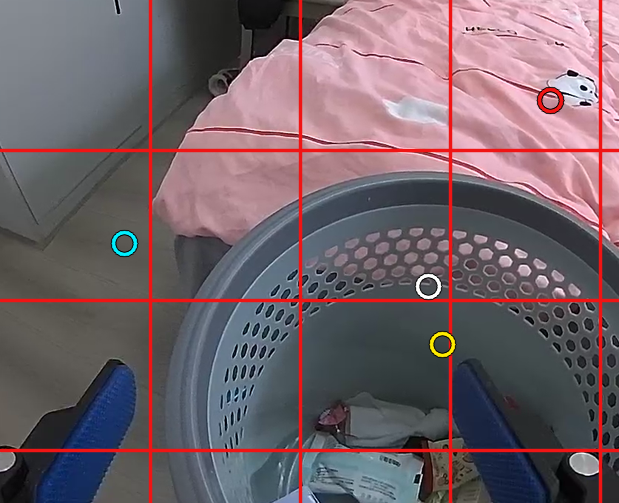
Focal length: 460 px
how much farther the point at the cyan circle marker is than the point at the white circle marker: 31.9 in.
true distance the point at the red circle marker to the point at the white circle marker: 16.0 in.
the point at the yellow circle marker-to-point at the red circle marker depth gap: 7.5 in.
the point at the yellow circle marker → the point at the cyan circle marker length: 38.7 in.
